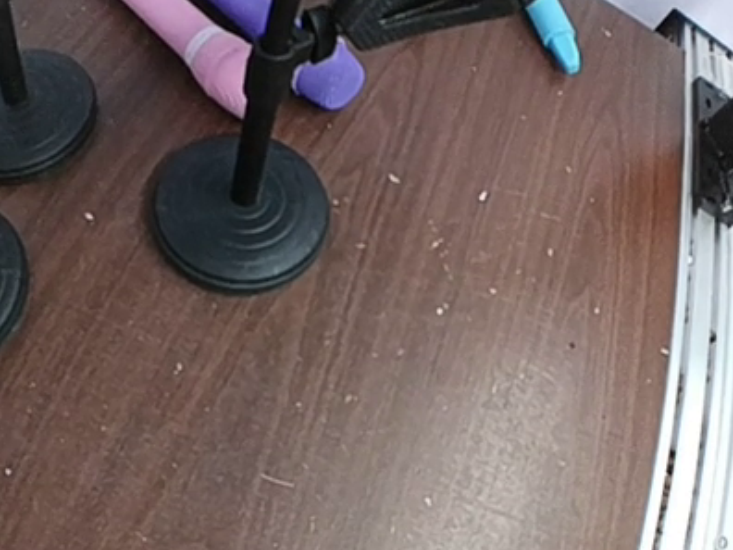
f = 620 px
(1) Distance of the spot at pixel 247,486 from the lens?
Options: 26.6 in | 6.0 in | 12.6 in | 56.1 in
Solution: 12.6 in
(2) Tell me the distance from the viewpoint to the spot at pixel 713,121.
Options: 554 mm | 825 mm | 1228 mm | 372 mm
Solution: 554 mm
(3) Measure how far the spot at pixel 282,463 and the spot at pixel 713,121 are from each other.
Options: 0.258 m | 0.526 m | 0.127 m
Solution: 0.526 m
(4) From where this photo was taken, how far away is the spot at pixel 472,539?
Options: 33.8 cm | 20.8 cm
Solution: 33.8 cm
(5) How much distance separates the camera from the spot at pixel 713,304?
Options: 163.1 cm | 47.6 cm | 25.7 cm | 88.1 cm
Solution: 47.6 cm
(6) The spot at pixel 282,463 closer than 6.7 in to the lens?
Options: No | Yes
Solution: No
